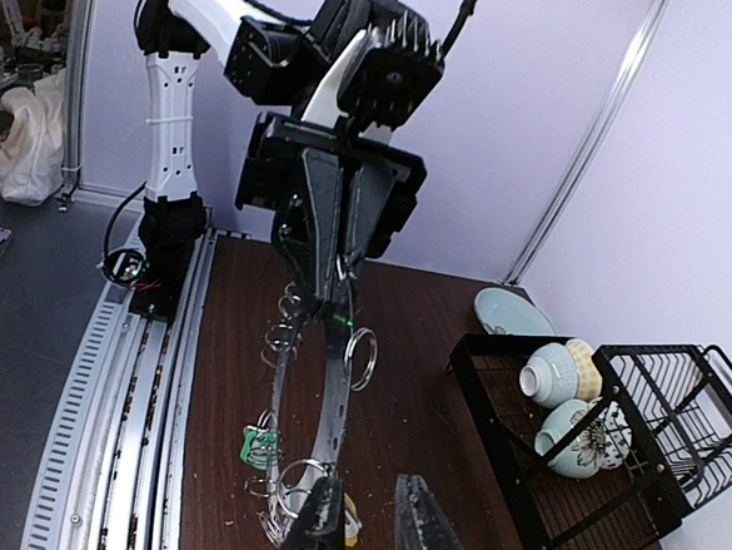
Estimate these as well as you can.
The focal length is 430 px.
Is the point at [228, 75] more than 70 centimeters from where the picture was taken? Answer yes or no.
No
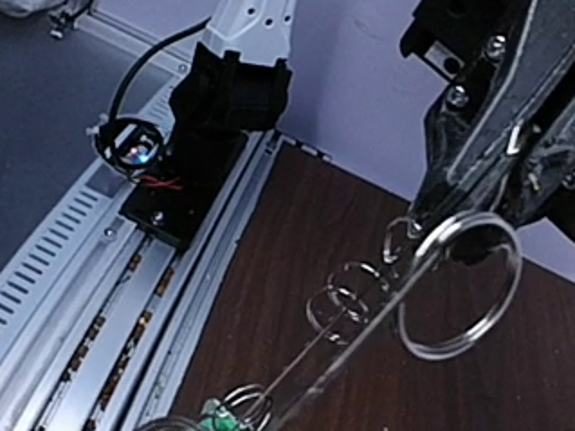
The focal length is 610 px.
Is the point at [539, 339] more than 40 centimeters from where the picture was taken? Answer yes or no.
Yes
